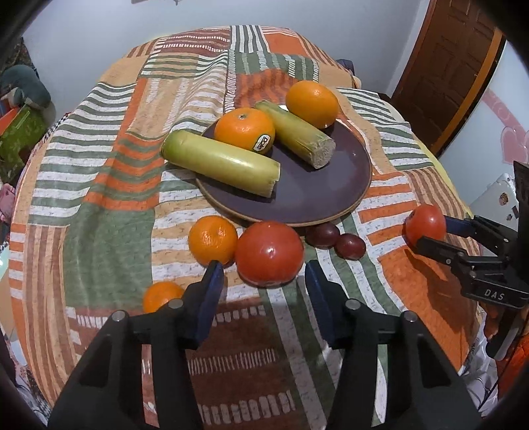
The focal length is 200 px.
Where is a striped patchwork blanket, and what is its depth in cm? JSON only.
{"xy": [103, 218], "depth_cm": 15.3}
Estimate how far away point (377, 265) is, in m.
0.157
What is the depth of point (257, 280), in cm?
12.4
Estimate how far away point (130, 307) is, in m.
0.119
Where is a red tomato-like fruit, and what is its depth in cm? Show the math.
Position in the image: (268, 254)
Edges: (235, 253), (303, 253)
Size in pixels = 303 − 235 = 68 px
Real size ≈ 4.4 cm
Distance = focal length × real size / size in pixels = 200 × 4.4 / 68 = 12.9 cm
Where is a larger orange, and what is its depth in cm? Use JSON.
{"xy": [309, 100], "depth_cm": 19.8}
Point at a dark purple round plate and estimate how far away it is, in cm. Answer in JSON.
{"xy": [307, 196], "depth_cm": 18.9}
